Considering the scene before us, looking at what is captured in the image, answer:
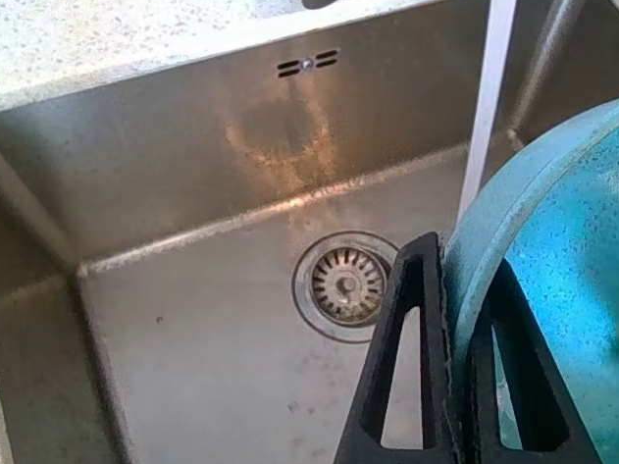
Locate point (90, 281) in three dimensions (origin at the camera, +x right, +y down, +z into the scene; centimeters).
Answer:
(-20.2, 4.8, 62.6)

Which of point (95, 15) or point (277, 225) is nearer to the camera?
point (95, 15)

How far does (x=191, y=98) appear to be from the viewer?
518 millimetres

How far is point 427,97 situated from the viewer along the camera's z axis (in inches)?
24.32

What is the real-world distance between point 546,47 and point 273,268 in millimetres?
336

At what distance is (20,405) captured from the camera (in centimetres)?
37.1

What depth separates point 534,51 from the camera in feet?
2.00

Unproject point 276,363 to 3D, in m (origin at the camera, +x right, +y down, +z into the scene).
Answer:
(-0.029, 0.122, 0.589)

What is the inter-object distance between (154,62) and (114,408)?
0.940 feet

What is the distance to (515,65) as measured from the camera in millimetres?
618

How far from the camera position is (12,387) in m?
0.37

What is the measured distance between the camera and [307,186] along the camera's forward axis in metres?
0.66

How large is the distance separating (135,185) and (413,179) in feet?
0.94

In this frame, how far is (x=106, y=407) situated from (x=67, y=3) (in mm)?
312

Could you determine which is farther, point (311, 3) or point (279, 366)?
point (279, 366)

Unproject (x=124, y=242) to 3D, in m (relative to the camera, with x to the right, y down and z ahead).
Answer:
(-0.171, 0.012, 0.627)

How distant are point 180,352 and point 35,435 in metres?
0.22

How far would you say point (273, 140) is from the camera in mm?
590

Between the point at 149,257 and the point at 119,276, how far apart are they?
3.3 centimetres

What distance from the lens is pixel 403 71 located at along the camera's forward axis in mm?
577
